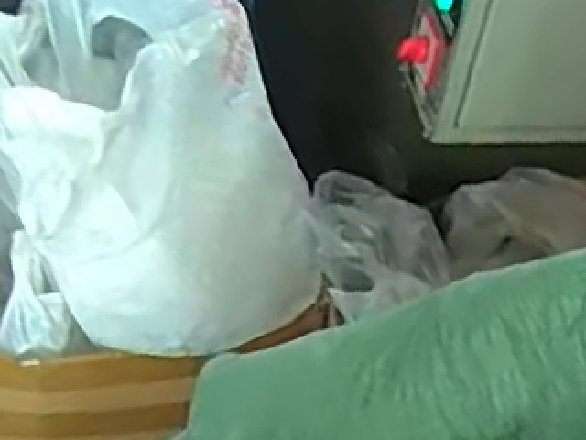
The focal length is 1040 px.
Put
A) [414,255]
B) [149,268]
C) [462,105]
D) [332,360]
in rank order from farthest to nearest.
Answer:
[414,255] → [462,105] → [149,268] → [332,360]

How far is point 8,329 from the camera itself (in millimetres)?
1217

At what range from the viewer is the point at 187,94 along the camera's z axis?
1104mm

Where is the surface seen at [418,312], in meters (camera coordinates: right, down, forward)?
(0.087, 0.065, 0.726)

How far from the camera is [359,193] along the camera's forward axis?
1377 millimetres

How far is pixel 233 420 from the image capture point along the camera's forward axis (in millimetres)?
807

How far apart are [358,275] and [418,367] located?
56.4 cm

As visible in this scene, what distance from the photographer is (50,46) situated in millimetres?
1383

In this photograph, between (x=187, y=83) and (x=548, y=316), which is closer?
(x=548, y=316)

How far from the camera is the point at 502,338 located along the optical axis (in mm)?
679

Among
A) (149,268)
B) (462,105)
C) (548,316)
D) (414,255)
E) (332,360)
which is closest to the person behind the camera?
(548,316)

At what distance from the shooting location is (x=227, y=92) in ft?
3.732

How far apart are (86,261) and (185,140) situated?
0.170 metres

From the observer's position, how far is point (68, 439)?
1271mm

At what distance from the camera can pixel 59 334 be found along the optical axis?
3.908 ft

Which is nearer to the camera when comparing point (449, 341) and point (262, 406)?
point (449, 341)

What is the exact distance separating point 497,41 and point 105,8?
490 mm

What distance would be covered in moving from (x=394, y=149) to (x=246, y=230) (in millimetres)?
466

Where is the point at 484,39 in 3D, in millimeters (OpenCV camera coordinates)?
(197, -186, 1094)

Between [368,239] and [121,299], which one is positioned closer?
[121,299]

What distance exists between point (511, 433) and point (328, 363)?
15.5 centimetres

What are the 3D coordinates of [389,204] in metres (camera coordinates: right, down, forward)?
(0.125, -0.020, 1.365)

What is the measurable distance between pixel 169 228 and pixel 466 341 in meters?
0.406
